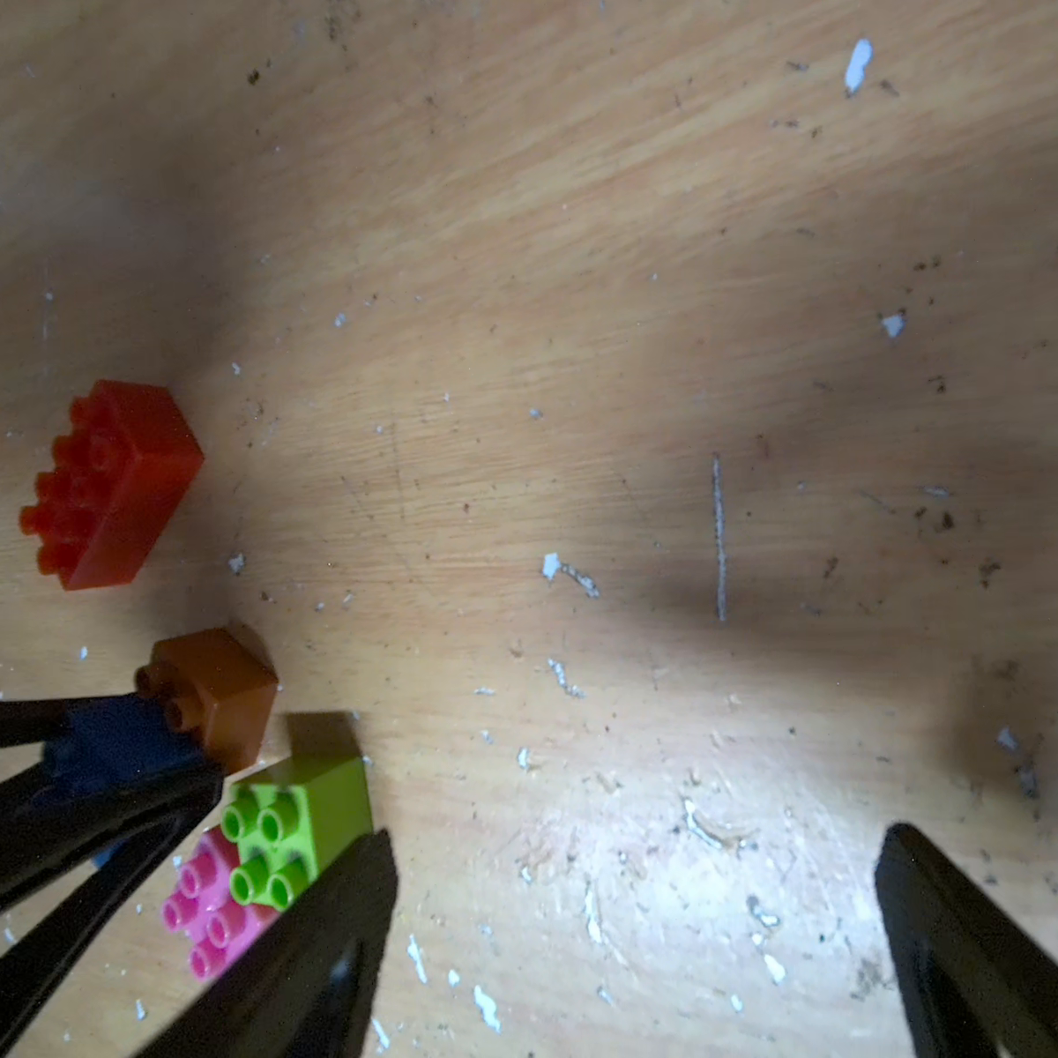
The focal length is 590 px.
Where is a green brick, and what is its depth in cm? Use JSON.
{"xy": [295, 813], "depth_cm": 15.5}
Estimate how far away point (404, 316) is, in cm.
15.8
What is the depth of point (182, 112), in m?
0.192
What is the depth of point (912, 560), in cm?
11.1
